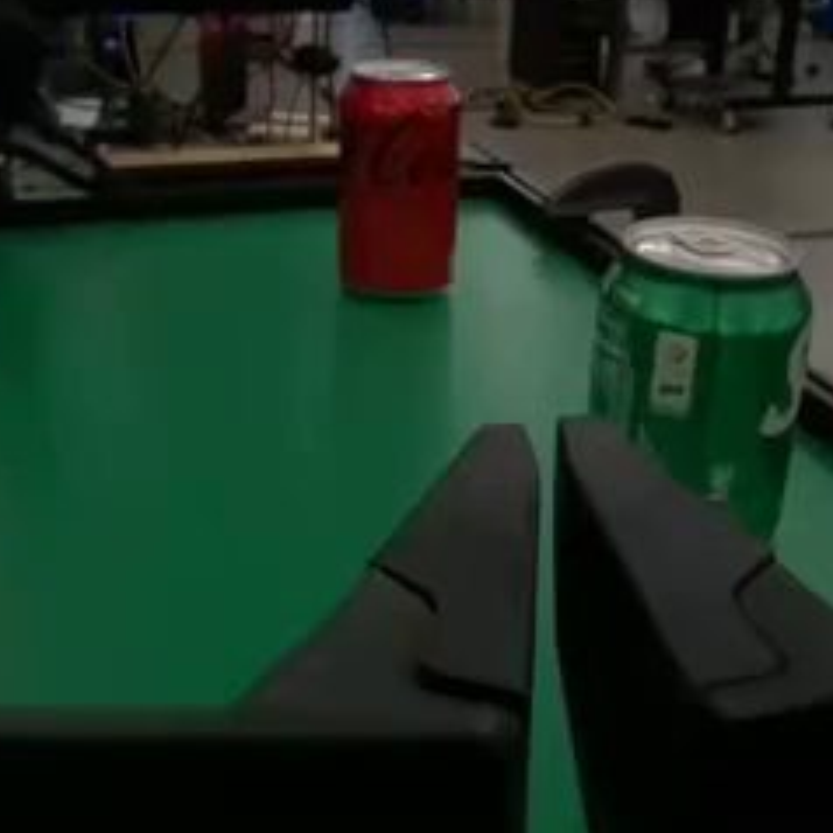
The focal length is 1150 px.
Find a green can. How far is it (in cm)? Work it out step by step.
Location: (708, 302)
Endpoints: (598, 354), (798, 387)
Apparent size = sqrt((798 - 598)^2 + (387 - 354)^2) = 203 px
Physical size: about 6.0 cm
Distance = focal length * physical size / apparent size = 1150 * 6.0 / 203 = 34.0 cm
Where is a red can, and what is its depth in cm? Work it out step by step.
Location: (404, 106)
Endpoints: (400, 61), (400, 292)
Apparent size = 292 - 61 = 231 px
Physical size: about 12.1 cm
Distance = focal length * physical size / apparent size = 1150 * 12.1 / 231 = 60.2 cm
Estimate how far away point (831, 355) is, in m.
2.729
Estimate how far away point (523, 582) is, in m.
0.074
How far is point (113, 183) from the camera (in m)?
0.767
